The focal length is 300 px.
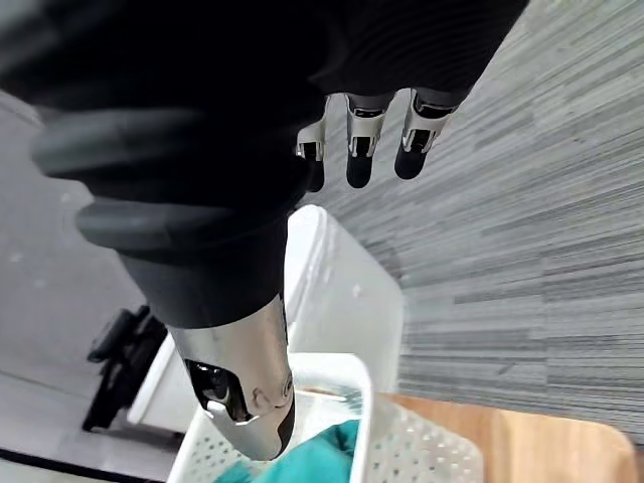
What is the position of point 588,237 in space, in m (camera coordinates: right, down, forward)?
(0.575, -0.032, 0.630)

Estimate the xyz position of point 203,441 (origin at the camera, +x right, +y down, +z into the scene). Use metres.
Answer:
(-0.124, 0.213, 0.341)

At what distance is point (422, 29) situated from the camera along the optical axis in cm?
6.1

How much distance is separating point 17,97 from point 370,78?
6.5cm

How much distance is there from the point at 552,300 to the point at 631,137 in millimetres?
408

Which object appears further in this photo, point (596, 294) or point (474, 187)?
point (474, 187)

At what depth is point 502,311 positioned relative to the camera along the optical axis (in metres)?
0.69

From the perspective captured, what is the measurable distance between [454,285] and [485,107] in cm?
71.1

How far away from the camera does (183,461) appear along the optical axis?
0.33 m

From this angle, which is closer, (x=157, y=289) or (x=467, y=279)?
(x=157, y=289)

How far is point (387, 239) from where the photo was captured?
116.2 centimetres

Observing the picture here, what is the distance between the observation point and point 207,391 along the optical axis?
79 millimetres

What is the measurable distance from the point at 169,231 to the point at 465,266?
88.7cm

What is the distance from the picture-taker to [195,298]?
0.204ft

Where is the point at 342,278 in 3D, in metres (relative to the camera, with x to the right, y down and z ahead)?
(0.087, 0.076, 0.922)

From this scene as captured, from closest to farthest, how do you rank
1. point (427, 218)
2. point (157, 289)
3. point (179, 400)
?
1. point (157, 289)
2. point (179, 400)
3. point (427, 218)

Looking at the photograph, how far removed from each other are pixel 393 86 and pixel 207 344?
0.250ft

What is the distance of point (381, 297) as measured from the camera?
3.327 feet

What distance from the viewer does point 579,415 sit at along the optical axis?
510 millimetres

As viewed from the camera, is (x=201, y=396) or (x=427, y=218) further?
(x=427, y=218)

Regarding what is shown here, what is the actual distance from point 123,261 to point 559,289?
31.08 inches

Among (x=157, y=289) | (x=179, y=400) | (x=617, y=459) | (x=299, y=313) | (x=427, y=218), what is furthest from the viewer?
(x=427, y=218)

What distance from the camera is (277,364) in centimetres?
8.1
